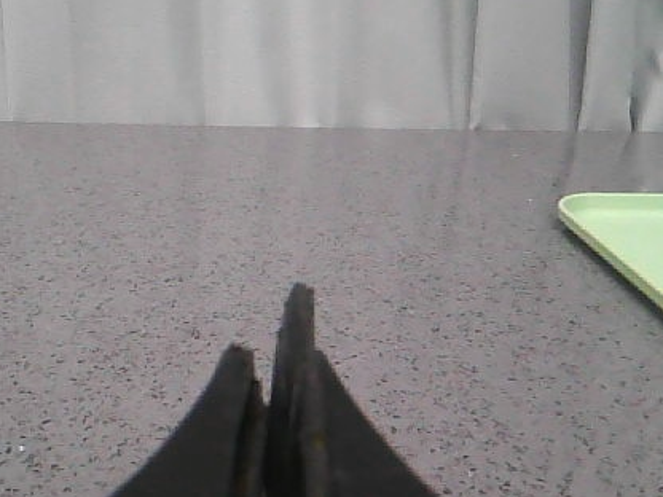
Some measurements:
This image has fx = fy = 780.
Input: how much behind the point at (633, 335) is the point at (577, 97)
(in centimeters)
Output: around 40.7 centimetres
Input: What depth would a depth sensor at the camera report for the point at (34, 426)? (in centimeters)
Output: around 27.9 centimetres
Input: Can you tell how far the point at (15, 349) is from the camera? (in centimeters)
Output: around 32.8 centimetres
